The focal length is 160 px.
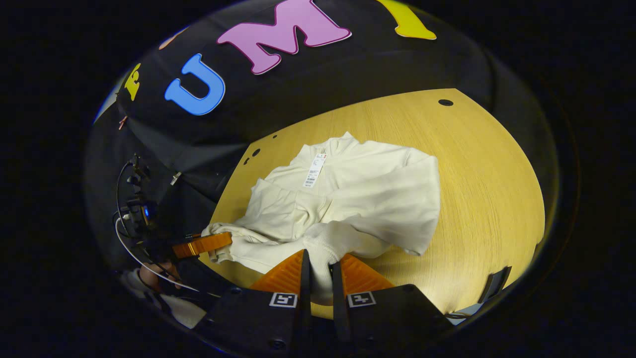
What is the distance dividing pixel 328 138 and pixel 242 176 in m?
0.430

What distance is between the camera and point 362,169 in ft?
1.187

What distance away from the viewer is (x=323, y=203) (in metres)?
0.354

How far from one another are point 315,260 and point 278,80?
607 mm

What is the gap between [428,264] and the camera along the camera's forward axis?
0.180 m

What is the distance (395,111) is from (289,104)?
1.362 feet

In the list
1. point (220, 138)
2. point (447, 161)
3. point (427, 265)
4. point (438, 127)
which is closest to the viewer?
point (427, 265)

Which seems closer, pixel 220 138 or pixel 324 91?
pixel 324 91

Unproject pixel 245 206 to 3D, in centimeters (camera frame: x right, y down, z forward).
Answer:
(-25.7, 9.2, 51.8)

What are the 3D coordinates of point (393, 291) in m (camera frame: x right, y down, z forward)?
(0.040, 0.065, 0.059)

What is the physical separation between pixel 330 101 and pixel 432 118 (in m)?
0.409

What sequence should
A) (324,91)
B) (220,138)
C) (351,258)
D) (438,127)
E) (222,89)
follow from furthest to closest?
(220,138), (324,91), (222,89), (438,127), (351,258)

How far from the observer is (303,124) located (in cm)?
69.1

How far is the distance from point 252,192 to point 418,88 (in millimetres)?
800

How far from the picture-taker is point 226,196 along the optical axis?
64.6cm

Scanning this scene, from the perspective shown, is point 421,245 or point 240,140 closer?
point 421,245

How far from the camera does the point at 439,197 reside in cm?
22.5

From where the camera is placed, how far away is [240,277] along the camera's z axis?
1.131 ft

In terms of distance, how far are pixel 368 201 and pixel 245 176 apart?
1.832ft

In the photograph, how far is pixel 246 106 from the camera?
0.539m

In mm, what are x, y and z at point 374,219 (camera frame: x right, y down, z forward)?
(99, 73, 264)

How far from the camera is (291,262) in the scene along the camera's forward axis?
11.3 cm

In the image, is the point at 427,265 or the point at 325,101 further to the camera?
the point at 325,101
